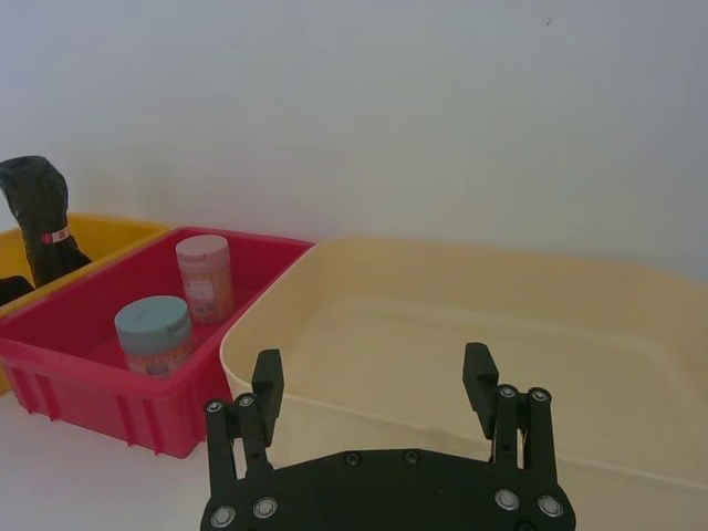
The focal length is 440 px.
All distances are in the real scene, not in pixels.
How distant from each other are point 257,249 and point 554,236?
30.4 centimetres

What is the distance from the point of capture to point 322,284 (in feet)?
1.49

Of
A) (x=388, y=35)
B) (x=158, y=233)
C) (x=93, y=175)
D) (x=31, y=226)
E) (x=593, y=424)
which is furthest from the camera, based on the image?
(x=93, y=175)

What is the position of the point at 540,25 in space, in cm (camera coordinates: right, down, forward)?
(14.5, -18.8, 33.8)

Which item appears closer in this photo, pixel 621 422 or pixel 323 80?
pixel 621 422

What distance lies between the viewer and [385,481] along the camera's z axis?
0.348 feet

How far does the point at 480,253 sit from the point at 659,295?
162 millimetres

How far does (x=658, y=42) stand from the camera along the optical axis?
12.54 inches

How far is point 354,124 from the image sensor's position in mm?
424

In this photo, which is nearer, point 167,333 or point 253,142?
point 167,333

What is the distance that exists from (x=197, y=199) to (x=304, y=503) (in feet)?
1.53

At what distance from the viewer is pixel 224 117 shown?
1.507 ft

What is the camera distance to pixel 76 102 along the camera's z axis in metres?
0.50

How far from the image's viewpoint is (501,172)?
0.40 meters

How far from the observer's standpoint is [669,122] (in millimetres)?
340

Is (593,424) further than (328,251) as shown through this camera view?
No

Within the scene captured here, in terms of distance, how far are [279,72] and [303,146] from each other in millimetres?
74

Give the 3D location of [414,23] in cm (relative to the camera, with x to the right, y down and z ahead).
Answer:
(4.9, -20.5, 36.6)

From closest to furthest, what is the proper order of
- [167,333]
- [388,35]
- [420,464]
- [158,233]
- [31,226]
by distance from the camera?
[420,464] → [167,333] → [388,35] → [31,226] → [158,233]

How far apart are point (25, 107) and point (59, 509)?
1.545 feet

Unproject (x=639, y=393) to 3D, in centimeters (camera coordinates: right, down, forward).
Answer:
(23.0, 10.4, 34.8)

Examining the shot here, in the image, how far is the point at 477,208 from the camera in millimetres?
425

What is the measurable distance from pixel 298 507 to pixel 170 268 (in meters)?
0.43
